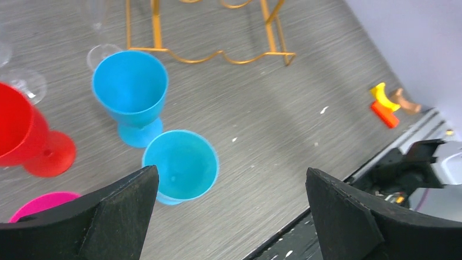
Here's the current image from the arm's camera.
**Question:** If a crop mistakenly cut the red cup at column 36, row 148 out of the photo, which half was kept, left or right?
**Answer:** Right.

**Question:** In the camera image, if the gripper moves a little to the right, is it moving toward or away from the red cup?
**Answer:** Away from.

